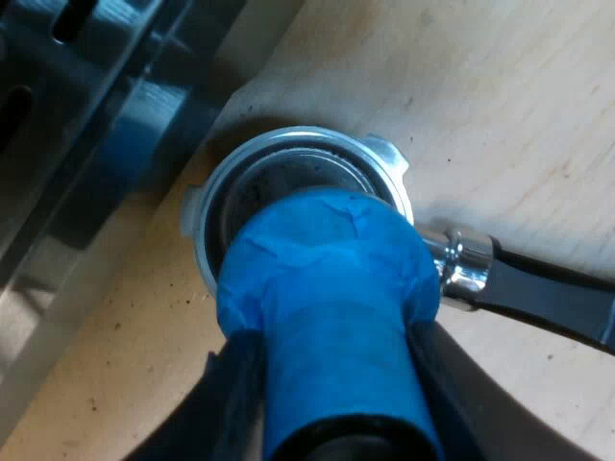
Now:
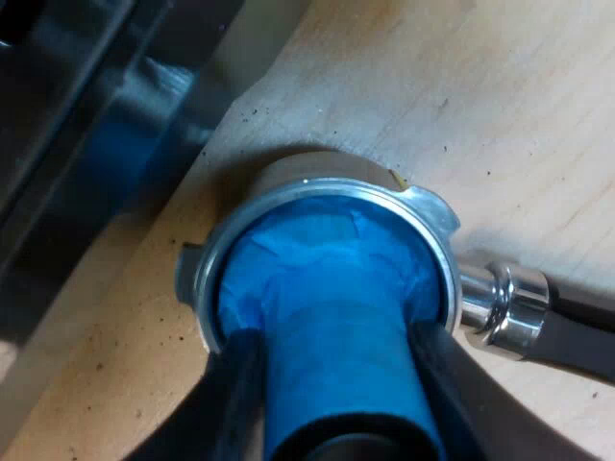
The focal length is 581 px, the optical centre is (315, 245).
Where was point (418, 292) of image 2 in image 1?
moved
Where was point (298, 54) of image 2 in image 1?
[286, 60]
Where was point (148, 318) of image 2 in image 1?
[160, 284]
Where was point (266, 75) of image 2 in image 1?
[260, 77]
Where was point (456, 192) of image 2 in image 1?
[422, 177]
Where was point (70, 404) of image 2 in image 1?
[92, 359]
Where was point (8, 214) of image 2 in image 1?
[58, 171]
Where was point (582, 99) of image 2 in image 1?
[527, 98]
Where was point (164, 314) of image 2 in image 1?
[173, 280]
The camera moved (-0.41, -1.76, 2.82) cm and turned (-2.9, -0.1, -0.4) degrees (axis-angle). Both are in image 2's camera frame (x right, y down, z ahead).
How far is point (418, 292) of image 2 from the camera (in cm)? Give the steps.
In image 1: it moved, so can't triangulate
Depth ≈ 12.3 cm
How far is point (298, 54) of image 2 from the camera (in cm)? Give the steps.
In image 1: (286, 60)
Lens distortion: small
With the camera's turn undone = (286, 60) rotated by (2.9, 0.1, 0.4) degrees = (288, 27)
Shift in y = 27 - 54 = -27 px
Pixels from centre = 27 - 245 = -218 px
Depth = (focal length × move down - pixels from centre × move ahead) / shift = (581 × (-1.76) - (-218) × 2.82) / (-27) = (-1022.56 - (-614.76)) / (-27) = -407.8 / (-27) = 15.1 cm
